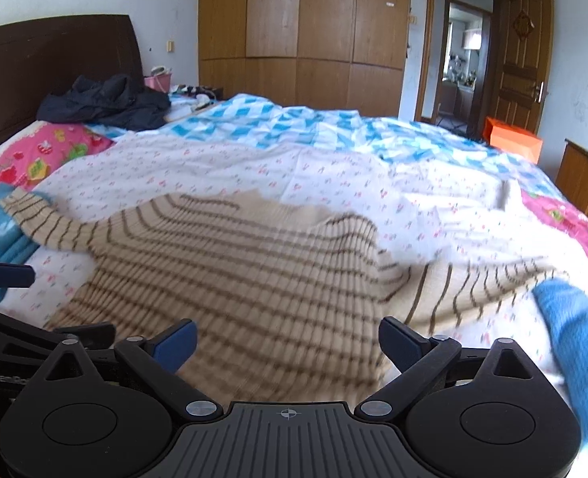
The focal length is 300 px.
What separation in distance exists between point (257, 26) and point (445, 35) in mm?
2644

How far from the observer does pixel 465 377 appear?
0.247 feet

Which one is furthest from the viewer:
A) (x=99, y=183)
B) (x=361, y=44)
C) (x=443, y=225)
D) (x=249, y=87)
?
(x=249, y=87)

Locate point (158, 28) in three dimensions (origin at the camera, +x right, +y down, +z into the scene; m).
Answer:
(-0.885, -1.407, 1.468)

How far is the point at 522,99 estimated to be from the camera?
1.792 meters

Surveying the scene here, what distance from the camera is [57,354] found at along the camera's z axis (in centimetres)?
6.2

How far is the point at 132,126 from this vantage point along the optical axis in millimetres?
818

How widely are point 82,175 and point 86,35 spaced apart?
0.926m

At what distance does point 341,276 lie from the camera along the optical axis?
0.334m

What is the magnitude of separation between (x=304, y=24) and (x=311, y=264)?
7.282 feet

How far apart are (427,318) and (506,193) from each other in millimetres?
477

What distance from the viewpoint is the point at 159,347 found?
0.089m

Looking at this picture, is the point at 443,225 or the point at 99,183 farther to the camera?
the point at 99,183

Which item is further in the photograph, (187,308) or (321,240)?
(321,240)

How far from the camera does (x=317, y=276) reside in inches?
13.27

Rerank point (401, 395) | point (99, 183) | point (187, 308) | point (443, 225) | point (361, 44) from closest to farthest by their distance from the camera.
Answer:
1. point (401, 395)
2. point (187, 308)
3. point (443, 225)
4. point (99, 183)
5. point (361, 44)

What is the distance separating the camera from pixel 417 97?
2.405 meters

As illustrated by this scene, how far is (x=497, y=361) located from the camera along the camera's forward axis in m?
0.065

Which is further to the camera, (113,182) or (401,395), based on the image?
(113,182)

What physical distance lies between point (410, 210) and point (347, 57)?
201.0cm

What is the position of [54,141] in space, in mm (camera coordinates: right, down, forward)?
(-646, -271, 583)

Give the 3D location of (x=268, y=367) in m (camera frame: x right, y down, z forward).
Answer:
(-0.021, 0.110, 0.239)

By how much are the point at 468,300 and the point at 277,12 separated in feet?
7.763
